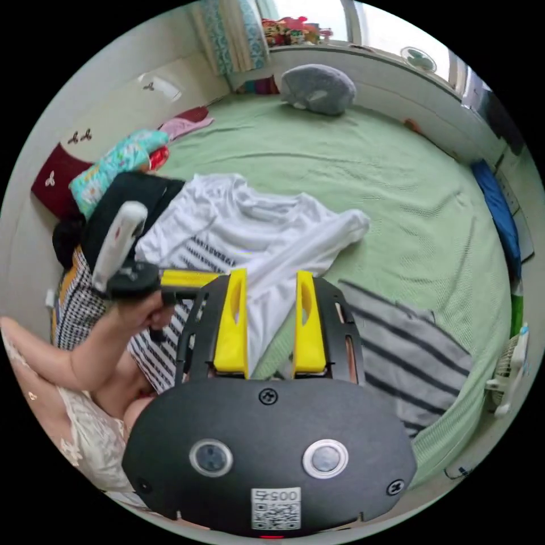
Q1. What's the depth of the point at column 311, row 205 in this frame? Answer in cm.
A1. 31.9 cm.

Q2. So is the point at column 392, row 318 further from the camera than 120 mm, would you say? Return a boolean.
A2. True

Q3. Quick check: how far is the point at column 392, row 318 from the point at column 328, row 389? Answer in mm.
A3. 202 mm.

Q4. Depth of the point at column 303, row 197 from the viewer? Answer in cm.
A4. 32.6 cm.

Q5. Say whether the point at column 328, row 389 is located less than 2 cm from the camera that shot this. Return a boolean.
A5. False

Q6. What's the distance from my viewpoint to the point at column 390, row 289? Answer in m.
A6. 0.249 m.

